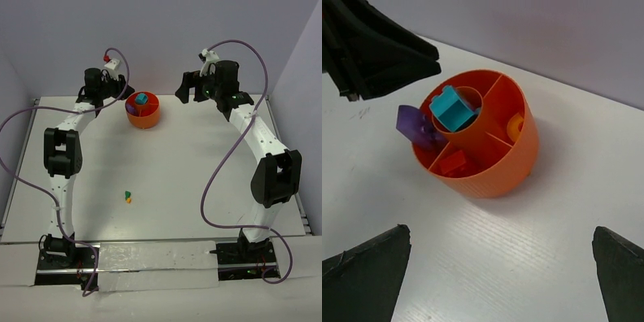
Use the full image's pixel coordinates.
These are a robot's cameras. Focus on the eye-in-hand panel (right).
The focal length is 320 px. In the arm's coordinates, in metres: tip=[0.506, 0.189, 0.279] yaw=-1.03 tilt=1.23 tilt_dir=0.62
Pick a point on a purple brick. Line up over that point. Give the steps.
Purple brick: at (413, 125)
Going straight down, the gripper lands at: (560, 280)
Error right in the image ≈ -0.147 m
Error up in the image ≈ 0.165 m
Image right, in the arm's axes = (cos(yaw), sin(yaw)) = (cos(-1.03), sin(-1.03)) = (0.515, -0.857)
Image up, in the arm's axes = (-sin(yaw), cos(yaw)) = (0.857, 0.515)
Move = error right × image right + error up × image up = -0.147 × (0.515, -0.857) + 0.165 × (0.857, 0.515) = (0.066, 0.211) m
Goal = tip + move = (0.506, 0.189) + (0.066, 0.211) = (0.572, 0.400) m
Length of the move = √(0.066² + 0.211²) = 0.221 m
Lined up to begin with (within 0.02 m)? 0.221 ≥ 0.02, so no
